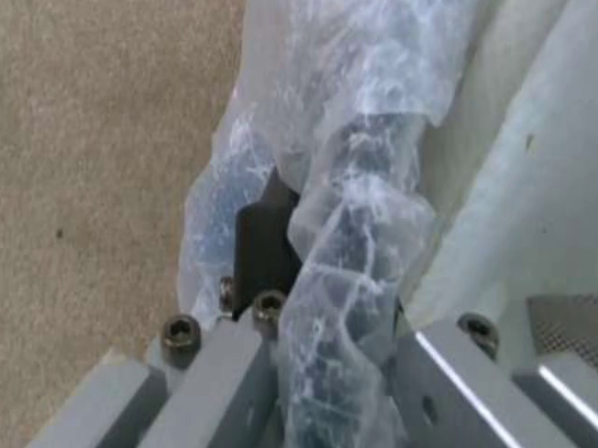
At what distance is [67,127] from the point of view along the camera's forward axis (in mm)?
359

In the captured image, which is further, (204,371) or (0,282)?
(0,282)

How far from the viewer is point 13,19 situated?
363 mm

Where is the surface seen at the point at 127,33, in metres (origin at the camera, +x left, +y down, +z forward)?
(0.149, -0.125, 0.377)

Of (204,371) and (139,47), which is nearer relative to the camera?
(204,371)

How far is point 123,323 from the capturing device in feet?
1.122

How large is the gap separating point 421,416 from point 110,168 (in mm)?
326

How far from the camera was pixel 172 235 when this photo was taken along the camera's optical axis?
1.166ft

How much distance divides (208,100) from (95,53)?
10.4 centimetres

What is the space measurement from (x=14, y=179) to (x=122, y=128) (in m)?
0.093

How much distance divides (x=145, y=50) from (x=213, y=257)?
11.01 inches

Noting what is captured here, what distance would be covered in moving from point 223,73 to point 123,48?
0.292ft

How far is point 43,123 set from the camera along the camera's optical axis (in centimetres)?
35.7

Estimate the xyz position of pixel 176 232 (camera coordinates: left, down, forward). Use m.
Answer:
(0.098, 0.005, 0.356)

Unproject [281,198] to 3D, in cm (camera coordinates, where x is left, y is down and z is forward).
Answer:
(0.5, -0.6, 13.6)

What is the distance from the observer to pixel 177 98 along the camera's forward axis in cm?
37.3

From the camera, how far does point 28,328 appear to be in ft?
1.094

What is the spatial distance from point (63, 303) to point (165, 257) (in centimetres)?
8.4

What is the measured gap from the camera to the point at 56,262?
343 millimetres

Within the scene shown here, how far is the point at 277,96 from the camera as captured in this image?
0.457 ft
